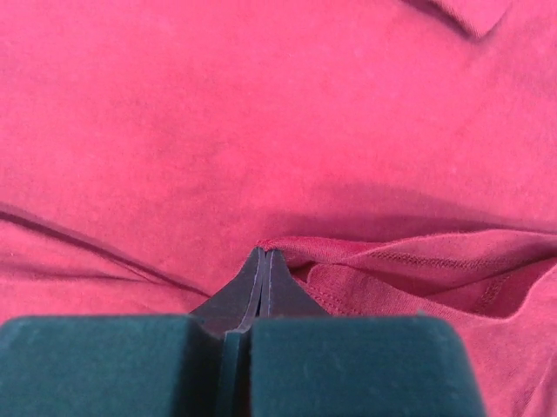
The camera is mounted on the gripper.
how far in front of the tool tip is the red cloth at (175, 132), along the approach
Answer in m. 0.063 m
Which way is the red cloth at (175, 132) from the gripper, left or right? Left
